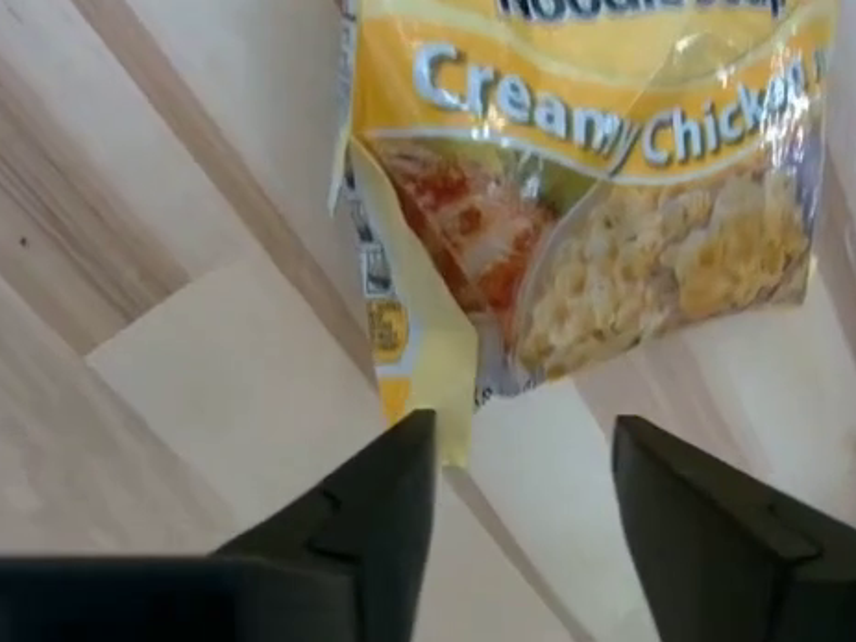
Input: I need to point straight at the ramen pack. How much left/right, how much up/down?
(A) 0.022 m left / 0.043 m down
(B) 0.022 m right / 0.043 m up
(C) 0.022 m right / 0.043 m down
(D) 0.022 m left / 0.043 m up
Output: (B) 0.022 m right / 0.043 m up
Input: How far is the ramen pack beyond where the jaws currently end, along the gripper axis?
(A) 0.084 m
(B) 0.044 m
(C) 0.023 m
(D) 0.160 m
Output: (C) 0.023 m
